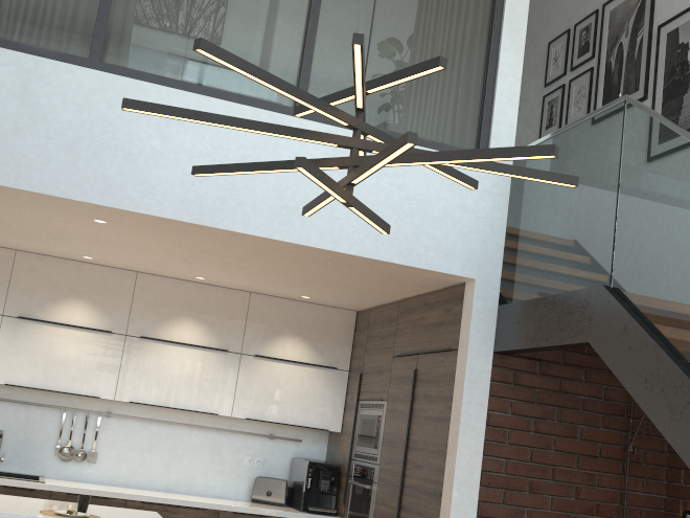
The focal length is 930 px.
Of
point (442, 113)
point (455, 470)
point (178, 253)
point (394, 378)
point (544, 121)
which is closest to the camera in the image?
point (455, 470)

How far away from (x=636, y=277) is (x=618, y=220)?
0.35 meters

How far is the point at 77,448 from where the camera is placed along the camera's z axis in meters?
6.78

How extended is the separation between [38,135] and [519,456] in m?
3.13

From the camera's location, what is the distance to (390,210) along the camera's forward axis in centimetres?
522

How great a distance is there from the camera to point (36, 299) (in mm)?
6535

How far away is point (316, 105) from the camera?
2.28 metres

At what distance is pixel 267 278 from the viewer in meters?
6.32

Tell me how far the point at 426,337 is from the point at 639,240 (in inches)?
75.6

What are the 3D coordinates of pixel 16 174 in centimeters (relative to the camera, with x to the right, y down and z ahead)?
(-165, -42, 461)

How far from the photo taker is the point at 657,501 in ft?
18.0

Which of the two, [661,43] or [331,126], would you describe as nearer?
[331,126]

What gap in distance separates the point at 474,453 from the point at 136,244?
7.80 feet

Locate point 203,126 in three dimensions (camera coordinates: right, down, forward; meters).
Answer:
(-0.76, -0.71, 4.95)

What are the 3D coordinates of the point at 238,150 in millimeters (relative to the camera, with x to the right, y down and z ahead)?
(-572, -586, 4988)

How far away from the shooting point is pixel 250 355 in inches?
274

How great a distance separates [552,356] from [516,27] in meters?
1.99

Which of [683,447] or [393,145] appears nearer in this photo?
[393,145]

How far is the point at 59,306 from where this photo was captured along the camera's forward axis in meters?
6.58

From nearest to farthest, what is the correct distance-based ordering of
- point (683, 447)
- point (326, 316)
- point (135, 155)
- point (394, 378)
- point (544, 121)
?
point (683, 447)
point (135, 155)
point (394, 378)
point (326, 316)
point (544, 121)

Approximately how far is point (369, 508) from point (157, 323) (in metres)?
2.03

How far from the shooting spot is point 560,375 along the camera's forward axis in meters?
5.41

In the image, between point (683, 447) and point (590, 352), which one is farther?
point (590, 352)
